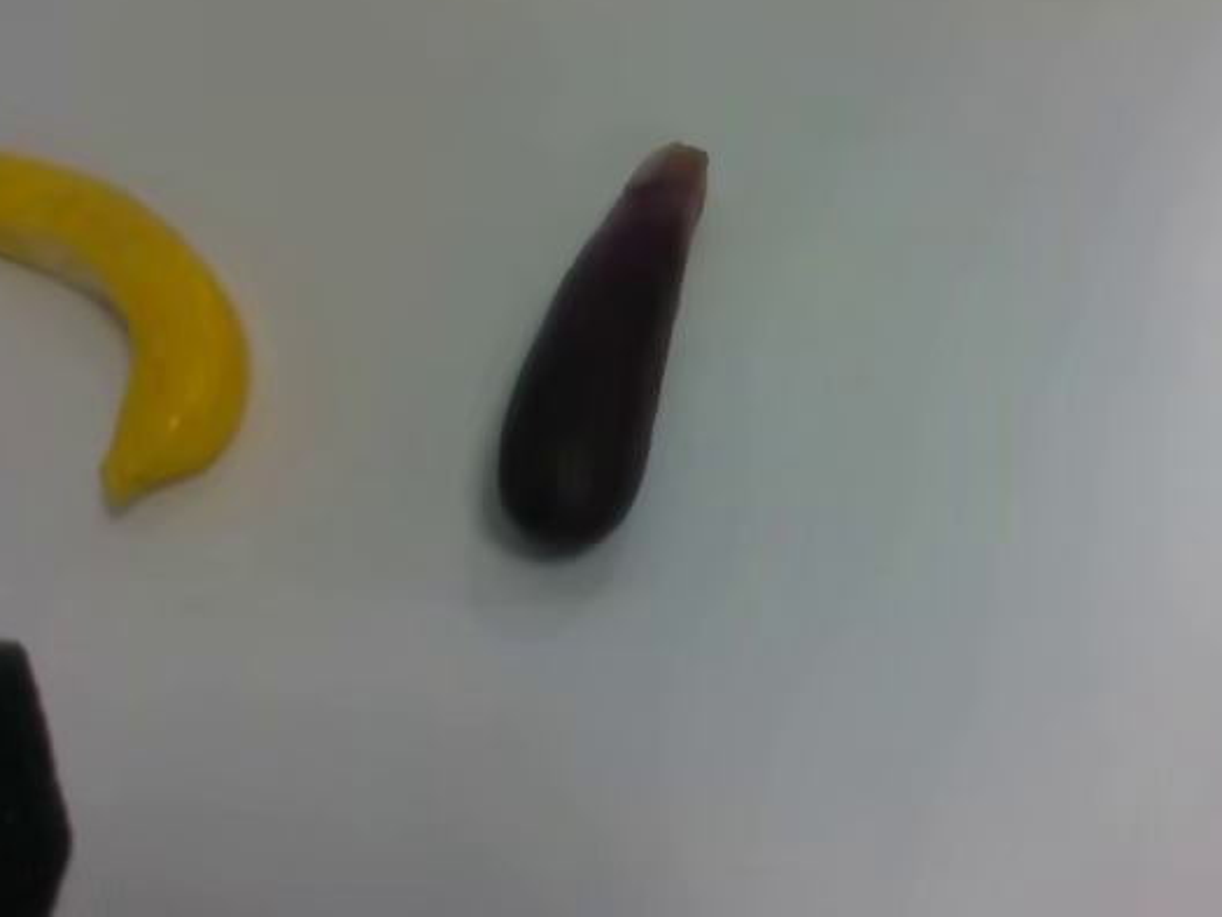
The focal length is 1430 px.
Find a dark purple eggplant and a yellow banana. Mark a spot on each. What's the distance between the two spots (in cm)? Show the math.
Dark purple eggplant: pixel (595, 369), depth ≈ 41.4 cm
Yellow banana: pixel (155, 311), depth ≈ 44.8 cm
Gap in the image plane ≈ 14.1 cm
Depth gap = 44.8 − 41.4 = 3.4 cm
Total distance = √(gap in the image plane² + depth gap²) = √(14.1² + 3.4²) = 14.5 cm
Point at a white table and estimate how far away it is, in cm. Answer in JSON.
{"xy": [980, 262], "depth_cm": 47.6}
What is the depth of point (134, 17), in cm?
56.3
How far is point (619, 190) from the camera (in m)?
0.501
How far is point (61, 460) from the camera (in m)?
0.449
